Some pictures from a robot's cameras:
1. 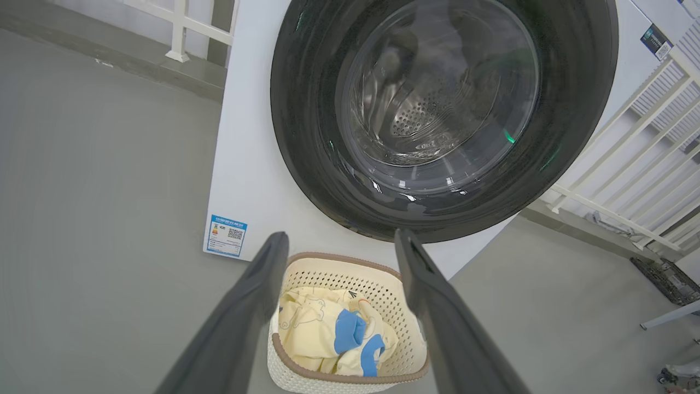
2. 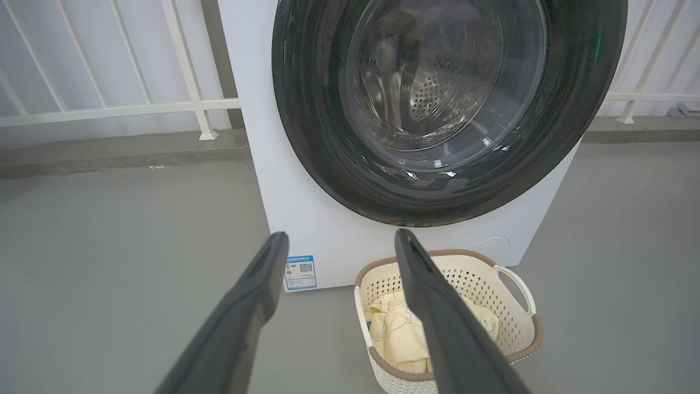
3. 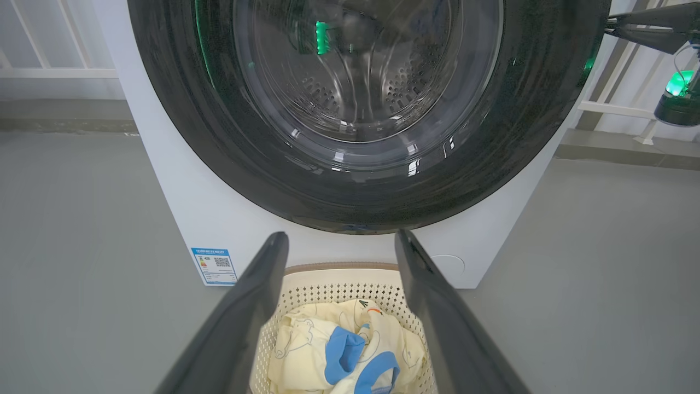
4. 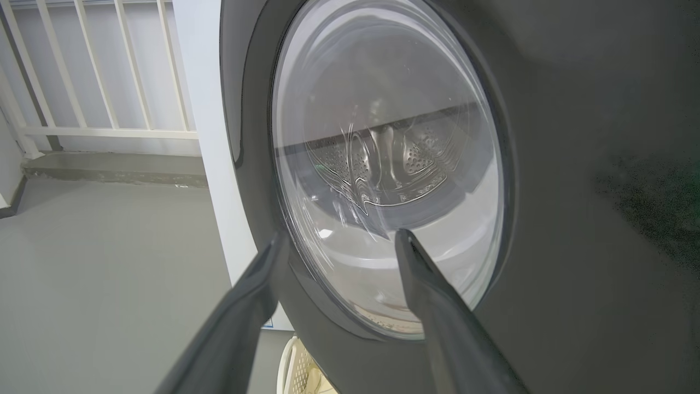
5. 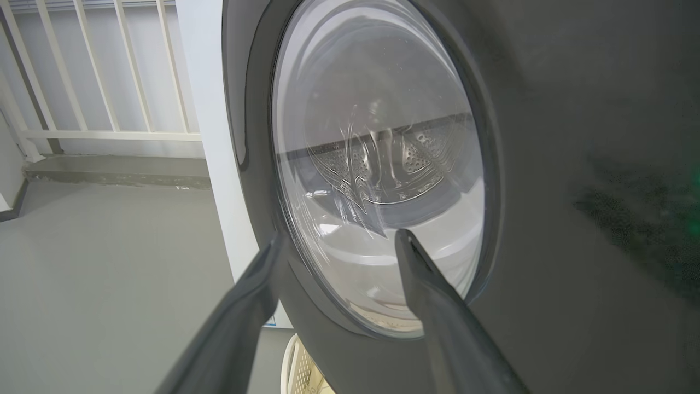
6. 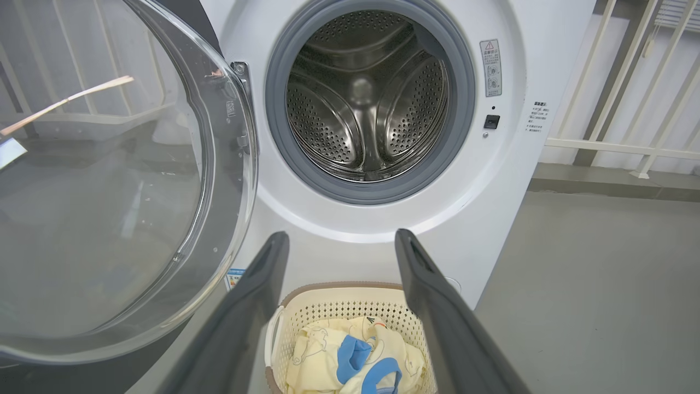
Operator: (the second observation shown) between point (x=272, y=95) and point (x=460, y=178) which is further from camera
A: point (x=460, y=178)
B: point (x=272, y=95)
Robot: A
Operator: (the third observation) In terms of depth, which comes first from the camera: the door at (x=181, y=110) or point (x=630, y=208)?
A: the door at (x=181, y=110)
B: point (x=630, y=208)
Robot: A
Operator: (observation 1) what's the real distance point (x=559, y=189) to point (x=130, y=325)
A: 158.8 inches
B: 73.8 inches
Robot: B
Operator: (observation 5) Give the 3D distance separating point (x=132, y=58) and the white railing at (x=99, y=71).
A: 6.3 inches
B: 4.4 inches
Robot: A
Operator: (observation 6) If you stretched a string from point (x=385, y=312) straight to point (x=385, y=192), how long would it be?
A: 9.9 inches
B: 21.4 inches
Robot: A
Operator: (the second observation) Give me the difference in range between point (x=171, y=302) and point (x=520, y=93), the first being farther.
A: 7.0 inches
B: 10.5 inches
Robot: A
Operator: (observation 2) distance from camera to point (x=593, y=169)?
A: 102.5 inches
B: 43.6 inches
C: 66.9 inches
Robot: B
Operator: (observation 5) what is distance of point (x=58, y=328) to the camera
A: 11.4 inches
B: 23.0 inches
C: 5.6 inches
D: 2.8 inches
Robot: B
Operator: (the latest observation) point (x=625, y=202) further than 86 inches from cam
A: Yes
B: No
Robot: B
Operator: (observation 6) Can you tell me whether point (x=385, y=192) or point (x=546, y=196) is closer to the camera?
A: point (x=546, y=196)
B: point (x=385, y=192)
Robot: B
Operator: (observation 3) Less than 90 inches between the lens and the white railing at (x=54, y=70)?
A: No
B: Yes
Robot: B
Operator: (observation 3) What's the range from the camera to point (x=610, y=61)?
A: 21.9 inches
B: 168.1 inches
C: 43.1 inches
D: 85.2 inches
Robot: C
